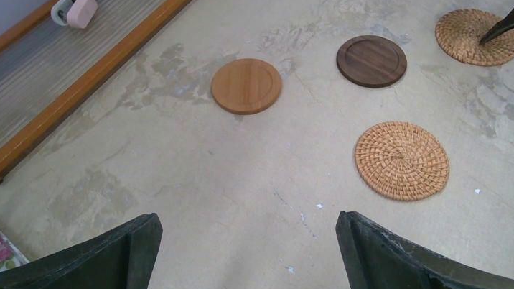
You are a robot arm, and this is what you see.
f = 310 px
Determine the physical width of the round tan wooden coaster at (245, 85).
89 mm.
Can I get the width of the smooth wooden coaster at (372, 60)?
90 mm.
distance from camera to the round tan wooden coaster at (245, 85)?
393 mm.
